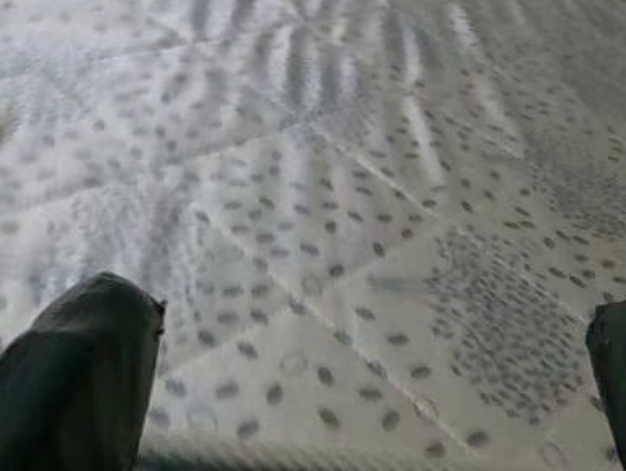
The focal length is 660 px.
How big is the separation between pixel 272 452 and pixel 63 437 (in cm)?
15.7

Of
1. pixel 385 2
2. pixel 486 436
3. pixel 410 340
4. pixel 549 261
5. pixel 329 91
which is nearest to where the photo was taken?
pixel 486 436

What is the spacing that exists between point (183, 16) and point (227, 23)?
0.097 feet

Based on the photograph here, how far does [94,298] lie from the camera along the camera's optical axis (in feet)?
0.283

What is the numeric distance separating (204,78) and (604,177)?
25.3cm

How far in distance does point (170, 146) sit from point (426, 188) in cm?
13.4

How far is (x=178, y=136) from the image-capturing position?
34.0cm

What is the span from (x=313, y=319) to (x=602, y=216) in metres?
0.203

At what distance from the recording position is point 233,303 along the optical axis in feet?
0.847

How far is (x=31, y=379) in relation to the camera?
0.065 metres

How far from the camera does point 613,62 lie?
0.576 metres

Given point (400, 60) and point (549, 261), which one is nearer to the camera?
point (549, 261)

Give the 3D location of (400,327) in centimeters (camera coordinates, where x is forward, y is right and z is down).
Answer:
(26.6, 3.7, 3.8)

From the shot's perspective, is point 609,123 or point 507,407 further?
point 609,123

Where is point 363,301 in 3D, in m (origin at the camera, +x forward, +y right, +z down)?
(0.273, 0.022, 0.028)

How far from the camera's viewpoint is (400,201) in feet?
1.101

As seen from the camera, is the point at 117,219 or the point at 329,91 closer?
the point at 117,219

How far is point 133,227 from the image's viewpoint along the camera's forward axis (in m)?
0.280

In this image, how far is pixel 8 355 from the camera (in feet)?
0.230

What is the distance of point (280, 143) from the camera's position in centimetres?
35.5

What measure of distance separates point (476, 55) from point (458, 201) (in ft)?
0.693

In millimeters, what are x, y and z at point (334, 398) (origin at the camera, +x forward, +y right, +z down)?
(232, 8, 59)

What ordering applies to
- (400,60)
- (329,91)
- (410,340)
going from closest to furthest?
(410,340) → (329,91) → (400,60)
